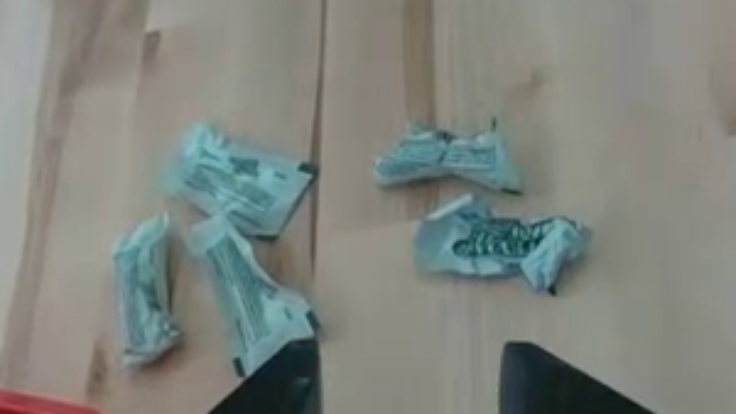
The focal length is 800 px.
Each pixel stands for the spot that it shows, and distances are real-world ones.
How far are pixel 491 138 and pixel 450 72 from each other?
0.043 meters

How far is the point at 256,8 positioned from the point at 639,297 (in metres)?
0.195

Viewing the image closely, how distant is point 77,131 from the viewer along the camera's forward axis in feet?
1.110

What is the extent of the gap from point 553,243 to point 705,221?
0.044m

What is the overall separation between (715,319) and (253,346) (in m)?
0.138

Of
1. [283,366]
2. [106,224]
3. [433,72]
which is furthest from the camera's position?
[106,224]

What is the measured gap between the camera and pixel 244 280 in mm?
267

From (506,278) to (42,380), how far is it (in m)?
0.173

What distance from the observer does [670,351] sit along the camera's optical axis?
0.713 feet

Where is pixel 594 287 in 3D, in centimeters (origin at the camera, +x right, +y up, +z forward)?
(6.6, -2.4, 23.2)

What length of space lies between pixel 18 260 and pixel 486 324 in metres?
0.195

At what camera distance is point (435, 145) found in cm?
25.6

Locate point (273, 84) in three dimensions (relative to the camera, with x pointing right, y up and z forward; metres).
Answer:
(-0.037, 0.047, 0.310)

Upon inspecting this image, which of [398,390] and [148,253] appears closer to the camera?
[398,390]

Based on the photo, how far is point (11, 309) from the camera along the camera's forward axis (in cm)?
30.7

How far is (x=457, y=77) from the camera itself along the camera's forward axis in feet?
0.926

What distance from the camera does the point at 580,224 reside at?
242 millimetres

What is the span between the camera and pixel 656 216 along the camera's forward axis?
23.6cm

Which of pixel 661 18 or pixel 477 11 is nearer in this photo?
pixel 661 18

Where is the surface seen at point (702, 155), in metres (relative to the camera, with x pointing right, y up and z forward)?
(0.099, 0.015, 0.239)

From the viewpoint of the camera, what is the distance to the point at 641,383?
0.710ft

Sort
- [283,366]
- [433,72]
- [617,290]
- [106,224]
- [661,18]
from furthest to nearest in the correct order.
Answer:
1. [106,224]
2. [433,72]
3. [661,18]
4. [617,290]
5. [283,366]

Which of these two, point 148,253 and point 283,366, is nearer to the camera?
point 283,366
